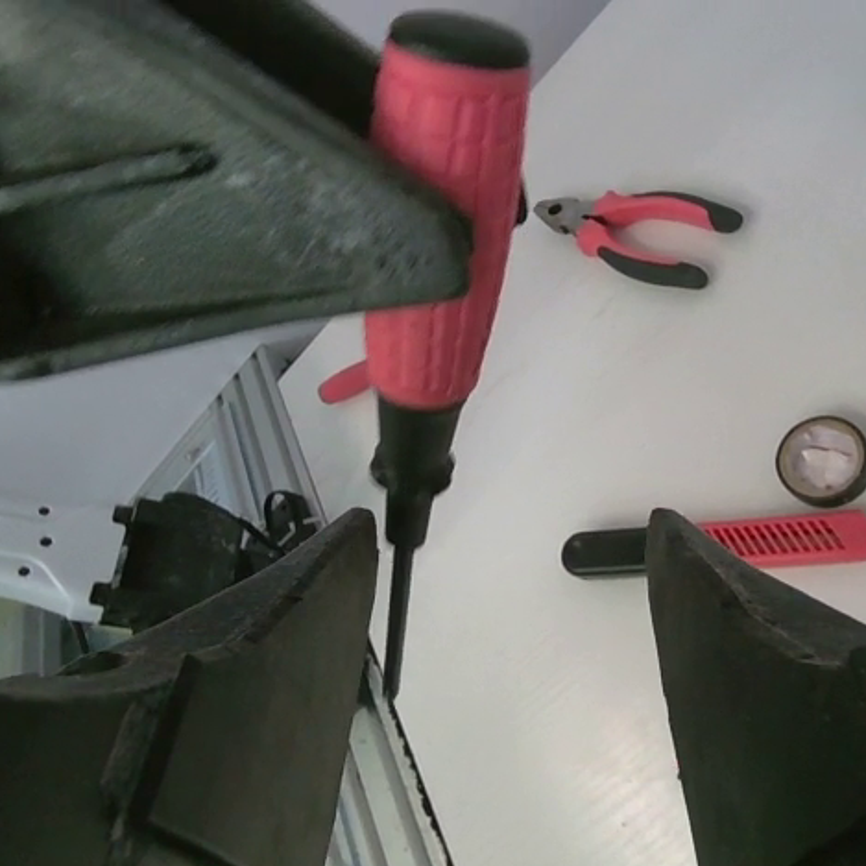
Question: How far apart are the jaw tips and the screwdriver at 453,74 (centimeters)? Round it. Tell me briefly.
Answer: The screwdriver at 453,74 lies roughly 9 centimeters from the fingertips.

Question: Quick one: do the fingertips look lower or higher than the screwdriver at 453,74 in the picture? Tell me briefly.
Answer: The fingertips are lower in the picture.

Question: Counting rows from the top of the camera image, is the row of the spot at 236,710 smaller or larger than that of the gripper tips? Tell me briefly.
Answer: The row number is larger for the spot at 236,710.

